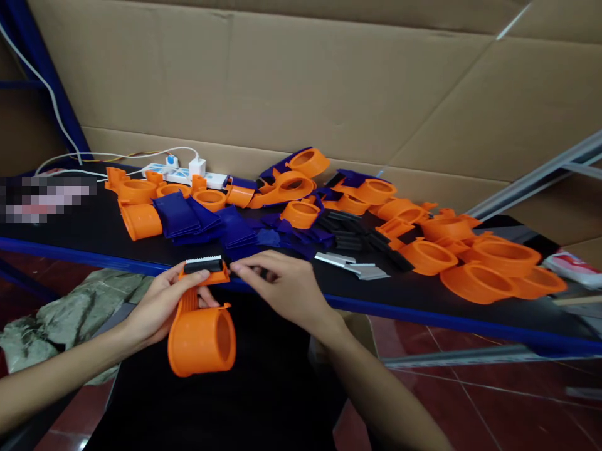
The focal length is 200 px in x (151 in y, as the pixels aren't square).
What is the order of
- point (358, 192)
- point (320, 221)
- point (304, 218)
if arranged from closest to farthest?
point (304, 218), point (320, 221), point (358, 192)

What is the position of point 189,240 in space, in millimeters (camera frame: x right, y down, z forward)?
(-181, 34, 299)

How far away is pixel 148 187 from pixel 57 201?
7.51 inches

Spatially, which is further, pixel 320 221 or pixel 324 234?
pixel 320 221

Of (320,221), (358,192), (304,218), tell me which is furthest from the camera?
(358,192)

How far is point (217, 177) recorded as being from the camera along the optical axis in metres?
0.493

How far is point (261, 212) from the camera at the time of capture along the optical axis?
49.6cm

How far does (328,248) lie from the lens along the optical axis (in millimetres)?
436

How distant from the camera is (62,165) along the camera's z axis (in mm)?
362

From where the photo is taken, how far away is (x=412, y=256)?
47.4 cm

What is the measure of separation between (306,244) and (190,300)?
24.8 centimetres

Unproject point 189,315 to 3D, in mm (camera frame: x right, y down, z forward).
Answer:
(-120, 135, 201)

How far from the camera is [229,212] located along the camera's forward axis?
0.389m

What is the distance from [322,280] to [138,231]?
1.245 feet

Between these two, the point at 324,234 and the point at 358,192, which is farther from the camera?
the point at 358,192

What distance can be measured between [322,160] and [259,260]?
0.339m

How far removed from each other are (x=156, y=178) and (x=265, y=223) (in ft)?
0.934

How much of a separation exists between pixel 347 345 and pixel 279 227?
0.836 feet

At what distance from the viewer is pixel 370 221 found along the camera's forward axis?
0.587 meters

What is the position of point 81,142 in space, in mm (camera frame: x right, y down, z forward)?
(-550, -289, 361)

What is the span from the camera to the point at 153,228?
0.886ft

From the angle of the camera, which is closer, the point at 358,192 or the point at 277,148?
the point at 277,148

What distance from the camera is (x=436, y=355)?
687mm
